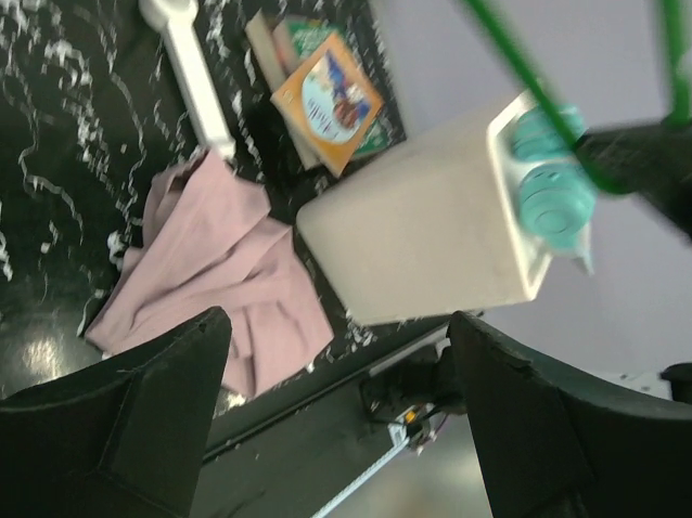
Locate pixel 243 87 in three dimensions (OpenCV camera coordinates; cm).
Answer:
(-13.5, -22.6, 55.6)

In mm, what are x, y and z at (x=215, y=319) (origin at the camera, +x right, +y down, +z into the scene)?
(-40, 19, 130)

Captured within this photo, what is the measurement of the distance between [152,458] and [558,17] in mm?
877

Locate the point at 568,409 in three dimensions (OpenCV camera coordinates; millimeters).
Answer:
(39, 26, 73)

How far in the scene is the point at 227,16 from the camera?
0.562 m

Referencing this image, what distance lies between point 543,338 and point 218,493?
67.3 cm

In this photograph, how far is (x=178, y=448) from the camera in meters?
0.102

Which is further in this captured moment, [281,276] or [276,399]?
[276,399]

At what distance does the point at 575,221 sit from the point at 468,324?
1.247 feet

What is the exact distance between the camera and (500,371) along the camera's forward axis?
10.3 cm

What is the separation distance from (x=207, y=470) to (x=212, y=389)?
1.145 ft

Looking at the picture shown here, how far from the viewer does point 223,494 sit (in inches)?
16.54

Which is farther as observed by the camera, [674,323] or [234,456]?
[674,323]

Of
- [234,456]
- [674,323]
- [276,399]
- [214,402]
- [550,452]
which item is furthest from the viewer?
[674,323]

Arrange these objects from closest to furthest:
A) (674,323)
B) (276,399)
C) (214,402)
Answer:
1. (214,402)
2. (276,399)
3. (674,323)

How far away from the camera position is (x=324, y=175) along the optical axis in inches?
24.87

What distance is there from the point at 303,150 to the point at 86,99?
0.874ft

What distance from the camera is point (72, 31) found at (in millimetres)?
415

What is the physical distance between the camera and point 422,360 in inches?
27.06

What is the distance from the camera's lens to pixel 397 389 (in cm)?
61.9

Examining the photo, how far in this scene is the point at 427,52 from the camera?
2.894 ft

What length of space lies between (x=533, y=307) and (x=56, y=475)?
0.880 metres
